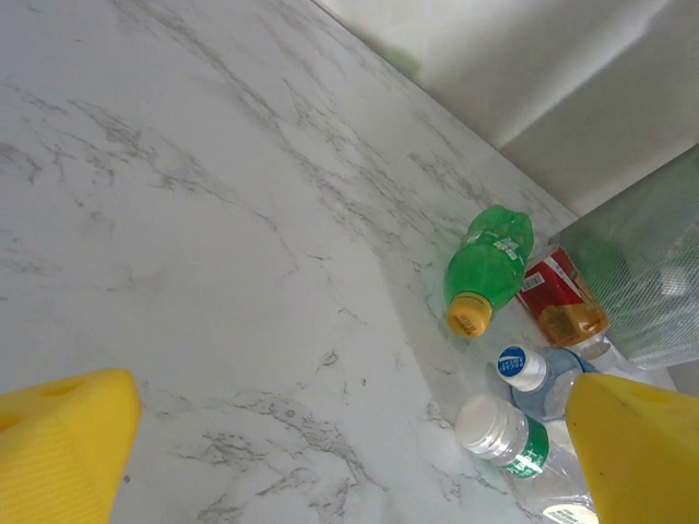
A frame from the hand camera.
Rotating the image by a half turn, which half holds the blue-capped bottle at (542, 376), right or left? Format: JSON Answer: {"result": "left"}
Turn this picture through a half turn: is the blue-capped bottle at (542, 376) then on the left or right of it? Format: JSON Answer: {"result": "left"}
